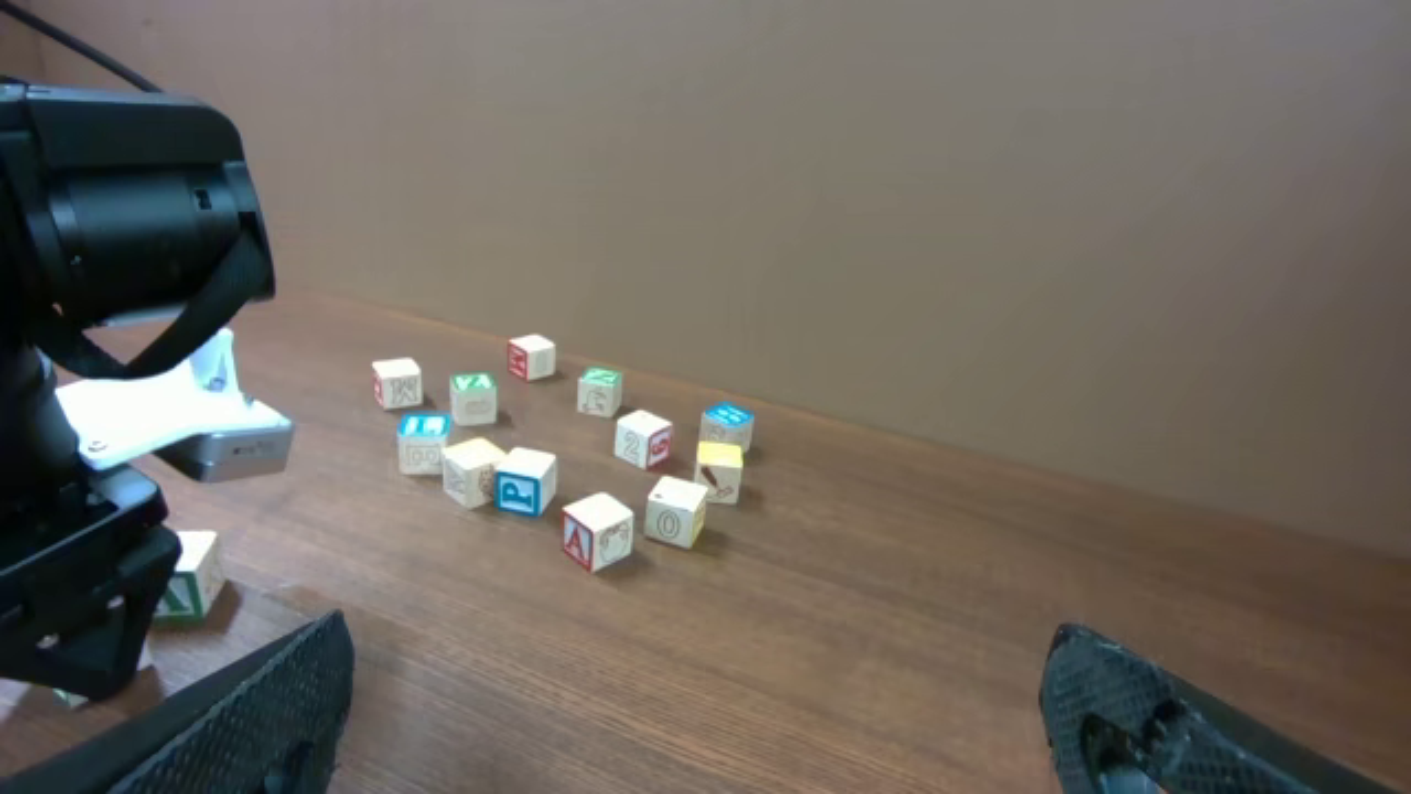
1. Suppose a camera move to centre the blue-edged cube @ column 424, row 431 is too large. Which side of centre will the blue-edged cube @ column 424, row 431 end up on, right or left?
right
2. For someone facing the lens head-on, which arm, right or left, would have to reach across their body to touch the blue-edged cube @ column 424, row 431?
left
